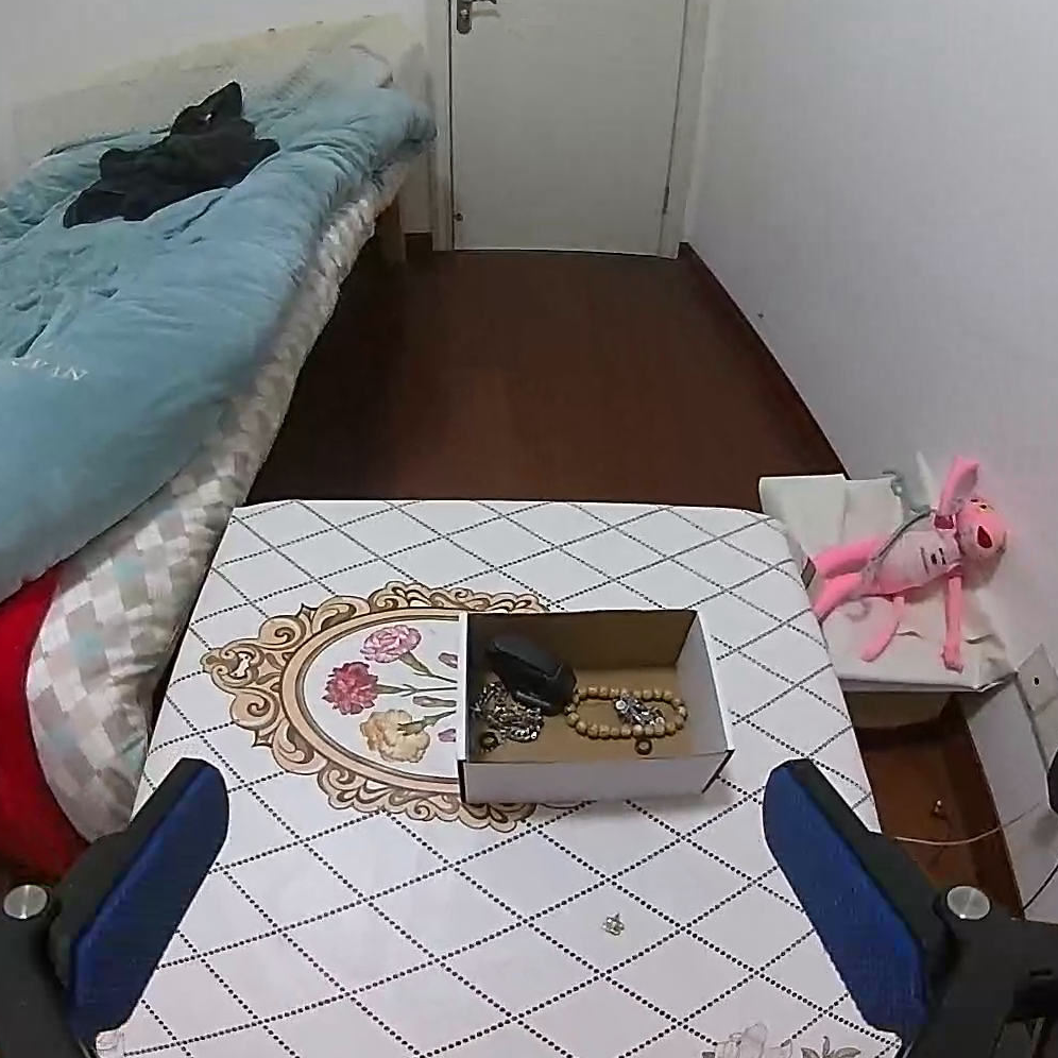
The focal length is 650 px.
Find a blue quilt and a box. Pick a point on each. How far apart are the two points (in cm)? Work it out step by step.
Blue quilt: pixel (35, 376), depth ≈ 49.7 cm
Box: pixel (636, 649), depth ≈ 48.8 cm
Difference in the image plane ≈ 60.3 cm
Depth difference = 49.7 - 48.8 = 0.9 cm
Distance = sqrt(difference in the image plane^2 + depth difference^2) = sqrt(60.3^2 + 0.9^2) = 60.3 cm
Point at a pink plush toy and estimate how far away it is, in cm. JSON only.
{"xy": [961, 534], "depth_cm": 77.4}
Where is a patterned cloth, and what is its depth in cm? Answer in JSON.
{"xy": [400, 980], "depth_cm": 35.0}
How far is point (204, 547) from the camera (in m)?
0.622
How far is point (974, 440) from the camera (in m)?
0.807
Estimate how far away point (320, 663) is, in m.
0.512
